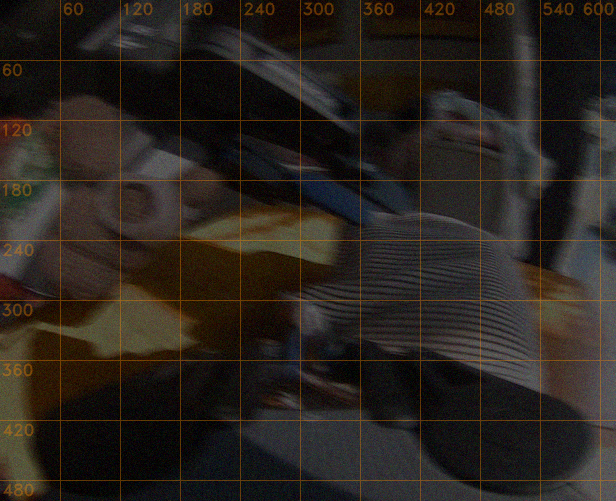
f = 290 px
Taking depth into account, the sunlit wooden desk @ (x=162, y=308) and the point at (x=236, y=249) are 13.8 centimeters apart.
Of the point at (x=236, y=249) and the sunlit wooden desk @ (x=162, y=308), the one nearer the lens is the sunlit wooden desk @ (x=162, y=308).
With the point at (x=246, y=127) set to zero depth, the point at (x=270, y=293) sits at 14.3 centimeters.
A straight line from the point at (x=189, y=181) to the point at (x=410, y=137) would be 78.8 centimeters long.
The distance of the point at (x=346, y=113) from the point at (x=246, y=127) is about 5.2 centimeters.
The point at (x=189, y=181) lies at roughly 11.7 centimeters from the camera.
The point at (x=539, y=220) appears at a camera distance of 90.6 centimeters.
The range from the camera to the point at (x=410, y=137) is 74.7 centimeters.
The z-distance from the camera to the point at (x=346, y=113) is 10.8 centimeters.
